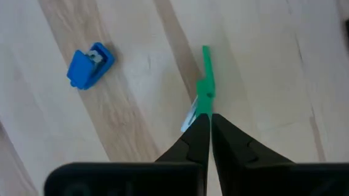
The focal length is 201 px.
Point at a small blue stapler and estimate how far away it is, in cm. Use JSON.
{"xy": [89, 68], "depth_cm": 14.0}
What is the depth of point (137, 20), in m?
0.156
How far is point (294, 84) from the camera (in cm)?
15.4
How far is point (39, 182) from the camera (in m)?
0.195
